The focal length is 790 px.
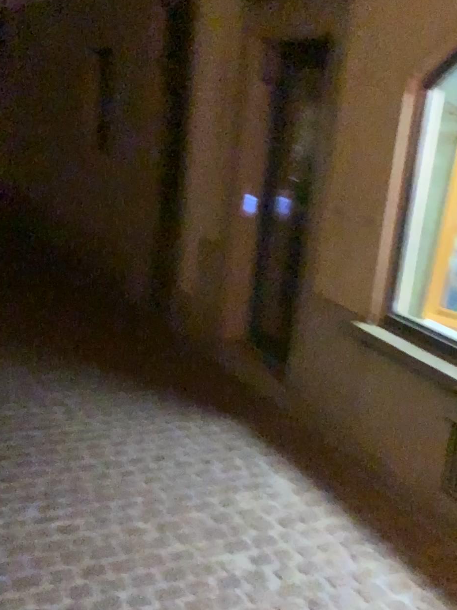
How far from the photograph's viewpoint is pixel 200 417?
441cm

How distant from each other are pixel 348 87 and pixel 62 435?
7.49 feet

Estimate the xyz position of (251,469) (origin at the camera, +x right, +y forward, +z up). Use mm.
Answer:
(110, 3757, -771)

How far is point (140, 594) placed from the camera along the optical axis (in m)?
2.74

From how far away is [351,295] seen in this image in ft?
13.1

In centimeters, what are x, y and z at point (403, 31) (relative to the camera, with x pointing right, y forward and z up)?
(79, 353, 124)

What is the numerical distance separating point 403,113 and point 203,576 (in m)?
2.13

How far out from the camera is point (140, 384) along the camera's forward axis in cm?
494

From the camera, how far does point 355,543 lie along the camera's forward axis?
123 inches

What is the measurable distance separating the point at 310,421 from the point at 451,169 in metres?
1.55

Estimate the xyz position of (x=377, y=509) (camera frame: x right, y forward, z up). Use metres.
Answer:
(0.64, 3.40, -0.87)

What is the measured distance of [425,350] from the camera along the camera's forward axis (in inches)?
135

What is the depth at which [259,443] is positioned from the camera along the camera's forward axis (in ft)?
13.3

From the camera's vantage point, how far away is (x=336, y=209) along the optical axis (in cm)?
416

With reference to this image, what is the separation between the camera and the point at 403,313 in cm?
372
